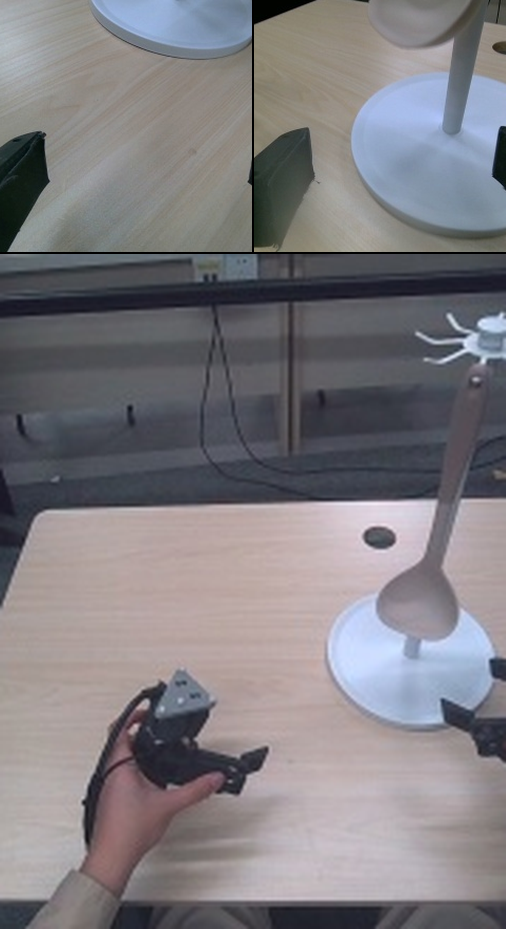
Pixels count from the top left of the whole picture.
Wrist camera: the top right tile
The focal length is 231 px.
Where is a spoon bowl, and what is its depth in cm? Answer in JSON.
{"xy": [418, 18], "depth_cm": 15.2}
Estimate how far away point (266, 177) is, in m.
0.06
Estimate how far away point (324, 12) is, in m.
0.59
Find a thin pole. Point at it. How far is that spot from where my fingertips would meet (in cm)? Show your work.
Where the fingertips would meet: pixel (400, 138), depth ≈ 11.2 cm
Thin pole: pixel (463, 77), depth ≈ 18.8 cm
Forward = object depth − fingertip depth = 18.8 − 11.2 = 7.6 cm
Right of the fingertips ≈ 5.7 cm
Down from the fingertips ≈ -4.5 cm
Distance = √(forward² + right² + down²) = √(7.6² + 5.7² + (-4.5)²) = 10.5 cm
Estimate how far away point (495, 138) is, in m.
0.22
